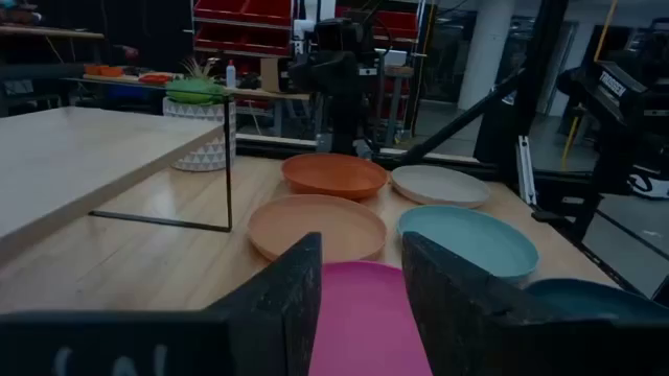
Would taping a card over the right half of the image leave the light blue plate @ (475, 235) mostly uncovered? no
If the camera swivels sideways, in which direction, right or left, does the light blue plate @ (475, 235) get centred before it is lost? right
